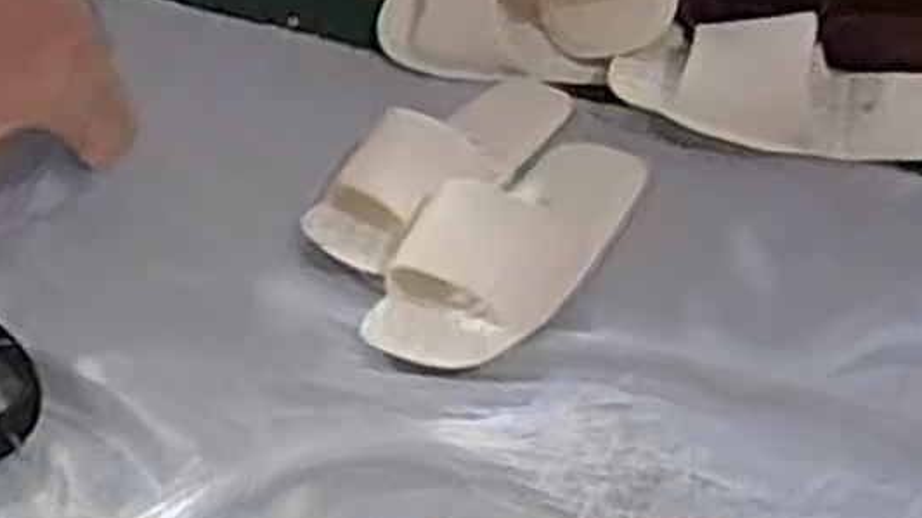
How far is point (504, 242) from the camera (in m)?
0.783
